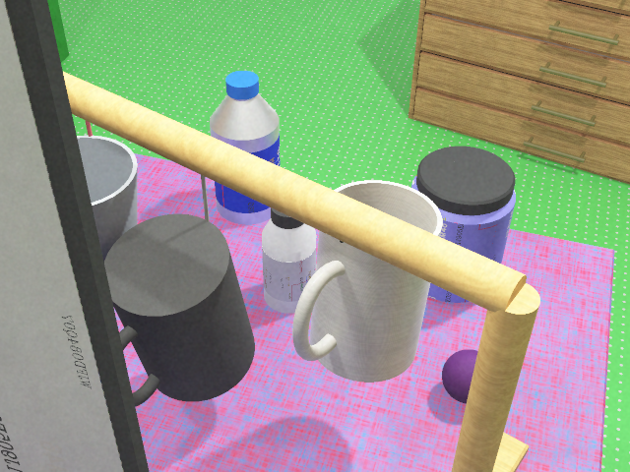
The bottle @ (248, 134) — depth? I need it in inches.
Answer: 29.7 inches
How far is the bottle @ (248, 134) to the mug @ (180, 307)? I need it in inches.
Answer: 10.8 inches
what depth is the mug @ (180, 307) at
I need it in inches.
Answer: 20.4 inches
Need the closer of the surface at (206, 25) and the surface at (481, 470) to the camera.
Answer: the surface at (481, 470)
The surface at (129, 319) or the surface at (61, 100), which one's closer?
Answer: the surface at (61, 100)
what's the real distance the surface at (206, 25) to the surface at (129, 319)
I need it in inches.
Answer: 83.6 inches
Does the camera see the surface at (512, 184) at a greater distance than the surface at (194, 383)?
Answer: yes
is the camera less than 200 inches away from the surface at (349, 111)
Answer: yes
